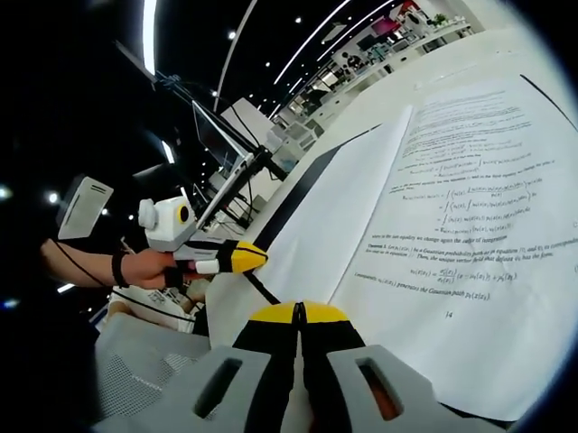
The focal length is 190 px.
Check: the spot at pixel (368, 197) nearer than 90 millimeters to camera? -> No.
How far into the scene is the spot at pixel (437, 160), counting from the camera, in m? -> It's about 0.112 meters away.
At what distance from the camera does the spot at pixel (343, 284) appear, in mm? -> The depth is 117 millimeters.
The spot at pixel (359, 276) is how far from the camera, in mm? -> The camera is 110 millimeters from the spot at pixel (359, 276).
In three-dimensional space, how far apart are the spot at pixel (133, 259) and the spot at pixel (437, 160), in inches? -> Around 16.3 inches.
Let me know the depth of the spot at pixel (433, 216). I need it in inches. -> Depth: 3.6 inches.
